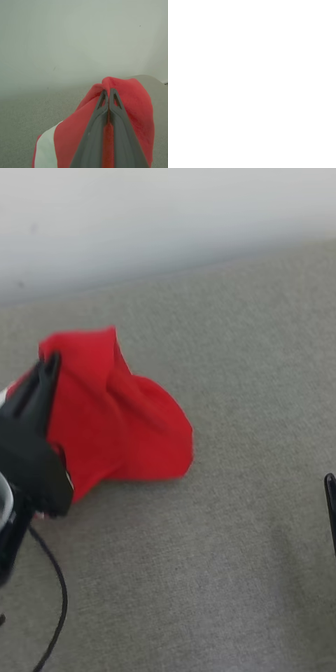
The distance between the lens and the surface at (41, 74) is 47 centimetres.
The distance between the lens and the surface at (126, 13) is 46 centimetres.
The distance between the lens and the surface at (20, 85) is 46 centimetres.
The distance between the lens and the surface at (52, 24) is 39 centimetres.
